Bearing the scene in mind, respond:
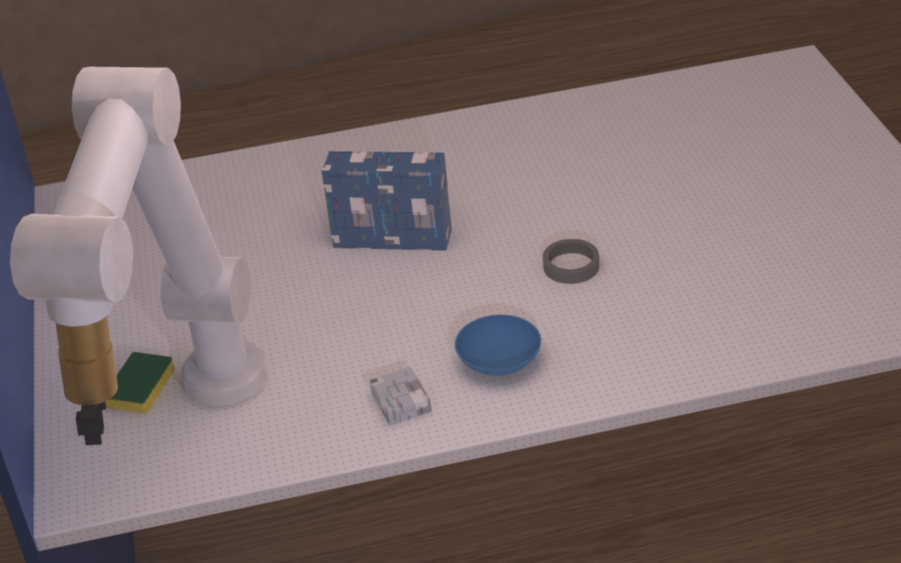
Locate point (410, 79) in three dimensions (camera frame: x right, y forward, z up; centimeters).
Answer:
(-13.1, 490.4, 65.6)

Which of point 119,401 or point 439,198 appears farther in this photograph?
point 439,198

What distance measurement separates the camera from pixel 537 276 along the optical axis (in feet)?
8.336

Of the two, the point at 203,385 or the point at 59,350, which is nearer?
the point at 59,350

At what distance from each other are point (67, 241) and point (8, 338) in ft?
2.014

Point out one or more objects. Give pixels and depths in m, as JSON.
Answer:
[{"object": "box", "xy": [400, 395], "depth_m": 2.288}, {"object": "sponge", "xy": [141, 382], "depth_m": 2.361}]

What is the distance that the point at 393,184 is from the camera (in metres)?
2.547

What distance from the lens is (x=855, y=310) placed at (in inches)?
94.83

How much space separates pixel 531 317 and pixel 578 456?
3.576 feet

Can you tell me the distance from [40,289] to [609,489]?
6.250ft

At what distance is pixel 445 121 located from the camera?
2956 mm

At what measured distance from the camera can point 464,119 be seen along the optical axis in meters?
2.955

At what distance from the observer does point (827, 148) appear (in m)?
2.777

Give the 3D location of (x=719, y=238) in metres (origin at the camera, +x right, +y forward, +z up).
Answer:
(0.460, 2.587, 0.074)

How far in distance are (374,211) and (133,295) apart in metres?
0.436

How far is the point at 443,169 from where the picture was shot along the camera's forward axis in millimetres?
2560

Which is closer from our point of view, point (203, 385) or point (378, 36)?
point (203, 385)

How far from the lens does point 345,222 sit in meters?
2.612
